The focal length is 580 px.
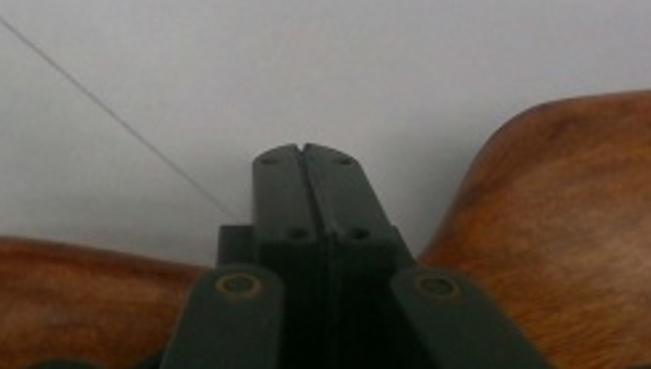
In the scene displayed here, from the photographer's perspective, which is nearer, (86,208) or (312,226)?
(312,226)

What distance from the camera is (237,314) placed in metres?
0.066

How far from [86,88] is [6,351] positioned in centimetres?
6.2

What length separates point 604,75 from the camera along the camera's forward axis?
13.5cm

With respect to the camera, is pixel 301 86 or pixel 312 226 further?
pixel 301 86

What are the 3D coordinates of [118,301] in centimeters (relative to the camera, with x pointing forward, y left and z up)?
(9.1, 3.4, -1.9)

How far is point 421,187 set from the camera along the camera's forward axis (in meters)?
0.131

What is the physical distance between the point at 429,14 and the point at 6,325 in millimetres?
109

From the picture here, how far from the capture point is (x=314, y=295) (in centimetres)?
7.8

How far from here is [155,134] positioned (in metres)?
0.129

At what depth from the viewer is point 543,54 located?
0.441 feet

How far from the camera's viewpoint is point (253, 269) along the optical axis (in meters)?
0.075

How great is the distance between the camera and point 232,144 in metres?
0.130

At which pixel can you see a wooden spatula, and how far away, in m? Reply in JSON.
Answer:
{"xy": [647, 208], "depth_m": 0.096}

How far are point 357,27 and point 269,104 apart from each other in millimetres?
27

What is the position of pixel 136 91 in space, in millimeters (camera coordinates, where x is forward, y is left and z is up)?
(130, 44, 22)

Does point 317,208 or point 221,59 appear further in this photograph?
point 221,59

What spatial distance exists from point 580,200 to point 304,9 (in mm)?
72
